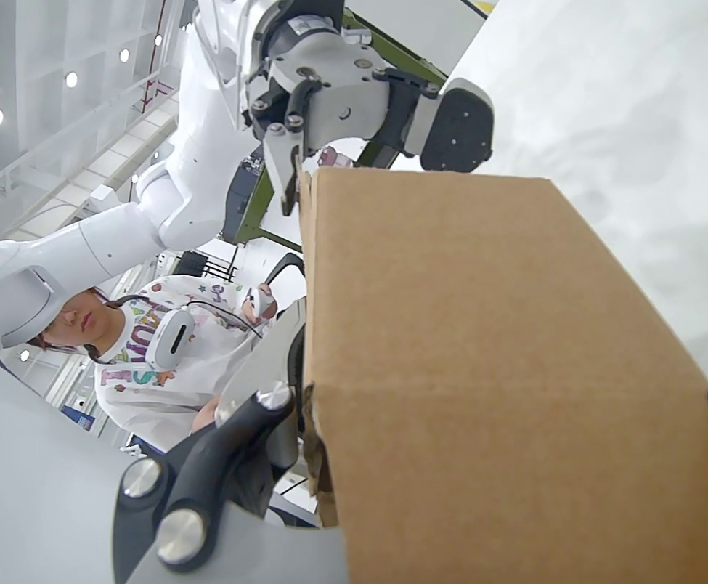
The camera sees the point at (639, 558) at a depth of 5.3 cm.
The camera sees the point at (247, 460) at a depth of 7.2 cm.
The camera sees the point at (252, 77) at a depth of 23.7 cm.
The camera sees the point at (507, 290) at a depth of 8.3 cm.
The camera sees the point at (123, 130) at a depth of 591.5 cm.
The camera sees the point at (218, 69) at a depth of 29.5 cm.
